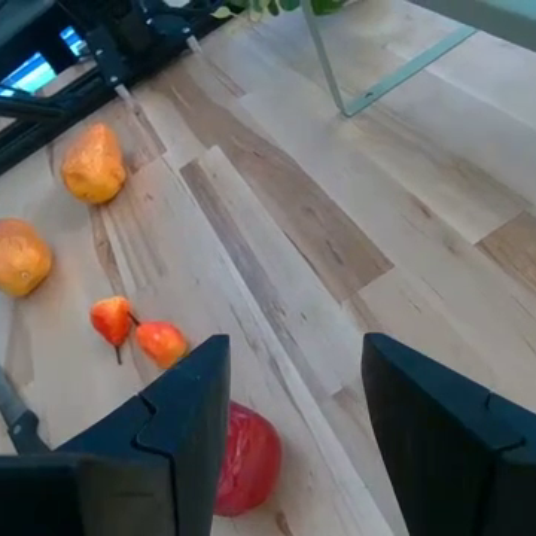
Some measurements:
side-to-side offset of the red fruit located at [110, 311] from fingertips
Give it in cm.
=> Should be 12.0 centimeters to the left.
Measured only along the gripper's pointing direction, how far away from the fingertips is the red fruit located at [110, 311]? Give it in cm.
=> Approximately 22.5 centimeters.
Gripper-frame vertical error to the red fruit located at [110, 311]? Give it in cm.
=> You'd move 9.8 centimeters down.
